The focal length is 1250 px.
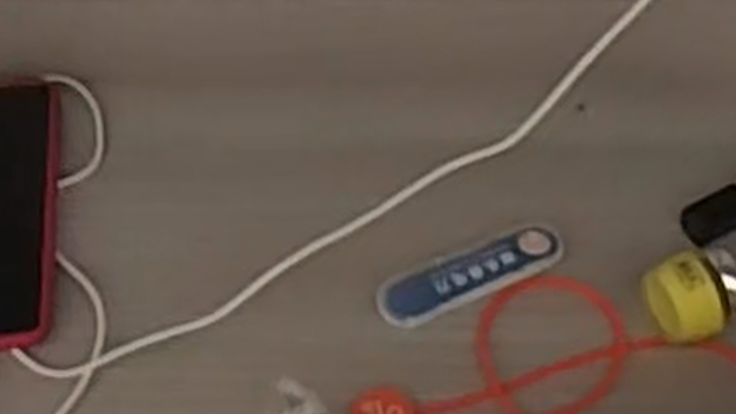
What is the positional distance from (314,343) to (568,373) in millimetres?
123

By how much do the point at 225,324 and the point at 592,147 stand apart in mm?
219

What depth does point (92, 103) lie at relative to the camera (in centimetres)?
69.7

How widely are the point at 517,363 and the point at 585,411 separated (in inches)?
1.55

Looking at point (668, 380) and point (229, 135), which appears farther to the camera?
point (229, 135)

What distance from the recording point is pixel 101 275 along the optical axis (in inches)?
24.75

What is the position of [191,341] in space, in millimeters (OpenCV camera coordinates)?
(-85, 65, 605)

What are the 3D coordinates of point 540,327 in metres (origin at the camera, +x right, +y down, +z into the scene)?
(0.085, 0.060, 0.617)

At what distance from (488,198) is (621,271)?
0.077m

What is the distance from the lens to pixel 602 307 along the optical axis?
24.53 inches

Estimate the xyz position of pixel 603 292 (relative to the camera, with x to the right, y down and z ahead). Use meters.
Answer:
(0.118, 0.043, 0.627)

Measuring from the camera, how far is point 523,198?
2.136 ft

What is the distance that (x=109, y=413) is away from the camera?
1.942ft

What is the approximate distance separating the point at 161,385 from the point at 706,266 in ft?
0.869

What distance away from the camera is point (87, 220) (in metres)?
0.649

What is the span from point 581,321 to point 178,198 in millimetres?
220

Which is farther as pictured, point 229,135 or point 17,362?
point 229,135

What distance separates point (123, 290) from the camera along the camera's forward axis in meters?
0.625

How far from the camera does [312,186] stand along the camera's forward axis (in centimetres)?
67.5

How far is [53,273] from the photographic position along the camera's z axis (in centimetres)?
62.9

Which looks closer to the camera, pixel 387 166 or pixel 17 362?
pixel 17 362
